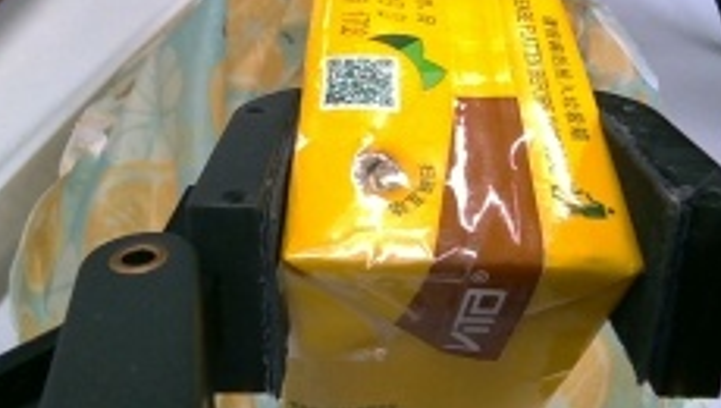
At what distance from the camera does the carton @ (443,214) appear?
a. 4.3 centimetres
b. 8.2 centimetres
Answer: b
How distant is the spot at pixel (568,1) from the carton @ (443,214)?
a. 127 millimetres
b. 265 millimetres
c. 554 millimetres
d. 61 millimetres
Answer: b
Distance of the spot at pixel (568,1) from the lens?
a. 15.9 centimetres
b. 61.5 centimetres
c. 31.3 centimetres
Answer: c
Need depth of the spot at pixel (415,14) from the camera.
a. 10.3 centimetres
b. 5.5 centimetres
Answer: a
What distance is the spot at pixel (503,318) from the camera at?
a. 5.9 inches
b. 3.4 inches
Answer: b
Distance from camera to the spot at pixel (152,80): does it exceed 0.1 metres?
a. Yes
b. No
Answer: a
